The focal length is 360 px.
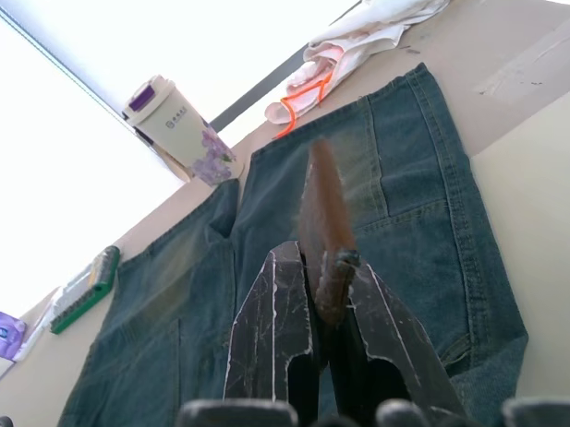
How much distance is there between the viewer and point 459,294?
0.773ft

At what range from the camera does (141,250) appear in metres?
0.641

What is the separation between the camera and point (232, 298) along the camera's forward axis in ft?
1.223

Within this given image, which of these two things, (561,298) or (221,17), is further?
(221,17)

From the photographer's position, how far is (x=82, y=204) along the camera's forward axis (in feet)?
3.031

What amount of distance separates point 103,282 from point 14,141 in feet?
1.547

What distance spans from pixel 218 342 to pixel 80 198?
74.8 cm

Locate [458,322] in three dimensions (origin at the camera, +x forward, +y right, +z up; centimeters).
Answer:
(22.5, 10.9, -6.9)

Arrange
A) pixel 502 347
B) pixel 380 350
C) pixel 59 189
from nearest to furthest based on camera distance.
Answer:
pixel 380 350
pixel 502 347
pixel 59 189

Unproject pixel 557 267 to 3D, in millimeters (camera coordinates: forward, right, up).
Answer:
(216, 165, -33)

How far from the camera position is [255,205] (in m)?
0.451

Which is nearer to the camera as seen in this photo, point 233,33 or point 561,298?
point 561,298

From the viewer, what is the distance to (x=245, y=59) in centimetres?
78.5

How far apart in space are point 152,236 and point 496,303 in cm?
56.1

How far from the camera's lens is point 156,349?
0.412m

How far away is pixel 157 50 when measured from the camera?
30.26 inches

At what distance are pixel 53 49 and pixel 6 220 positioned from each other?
1.526 feet

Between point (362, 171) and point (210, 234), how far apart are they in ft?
0.689

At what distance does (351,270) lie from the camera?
0.060 m

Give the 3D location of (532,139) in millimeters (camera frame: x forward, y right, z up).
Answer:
(285, 198, 59)

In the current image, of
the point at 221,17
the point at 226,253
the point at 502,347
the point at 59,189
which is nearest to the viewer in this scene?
the point at 502,347

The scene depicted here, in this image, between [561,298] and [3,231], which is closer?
[561,298]

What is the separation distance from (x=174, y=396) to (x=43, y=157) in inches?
29.82
